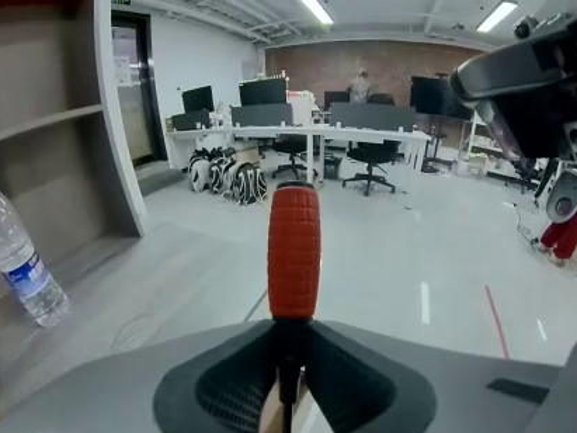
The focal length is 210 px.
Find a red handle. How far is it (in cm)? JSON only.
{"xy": [294, 238], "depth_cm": 9.7}
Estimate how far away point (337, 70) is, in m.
3.844
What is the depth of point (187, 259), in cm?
35.0
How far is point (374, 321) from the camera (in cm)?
103.0
